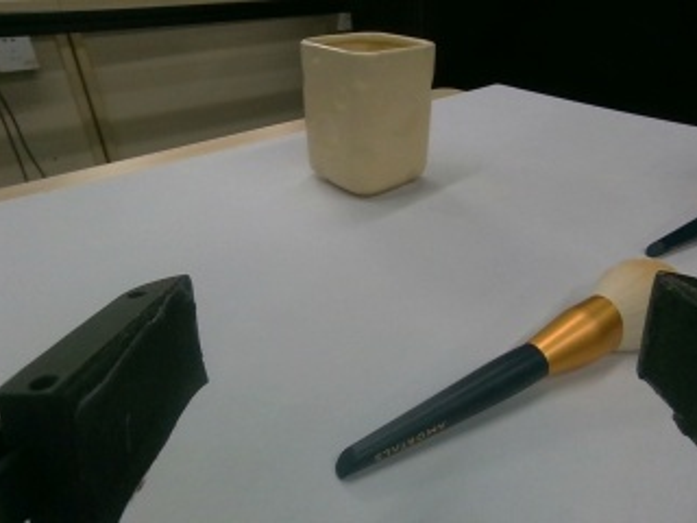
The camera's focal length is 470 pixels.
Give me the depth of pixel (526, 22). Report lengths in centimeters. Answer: Around 109.4 centimeters
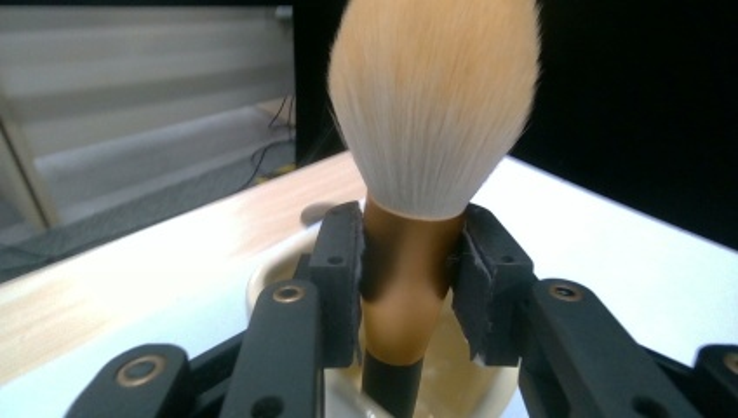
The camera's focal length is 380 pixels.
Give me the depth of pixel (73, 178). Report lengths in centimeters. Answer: Around 129.4 centimeters
